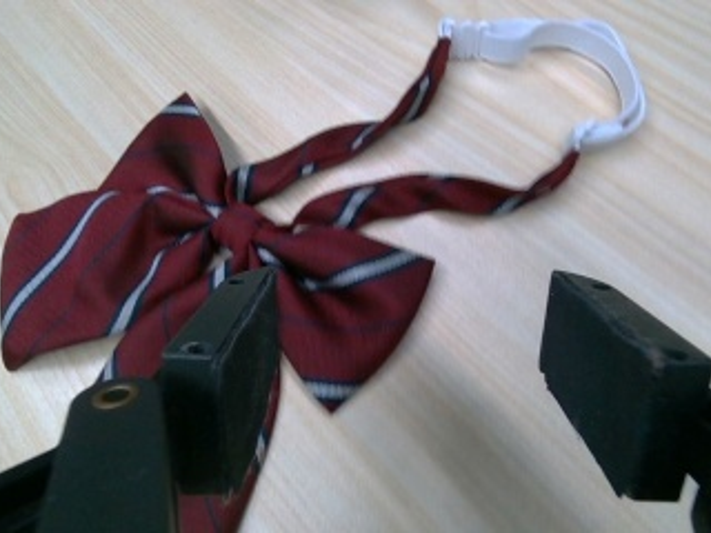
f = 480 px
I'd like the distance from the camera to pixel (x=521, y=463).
5.5 inches
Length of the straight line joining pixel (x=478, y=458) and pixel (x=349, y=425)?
1.6 inches
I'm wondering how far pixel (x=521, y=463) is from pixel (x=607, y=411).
2.8 inches
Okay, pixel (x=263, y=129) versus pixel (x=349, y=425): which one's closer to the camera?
Pixel (x=349, y=425)
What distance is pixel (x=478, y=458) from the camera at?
5.5 inches
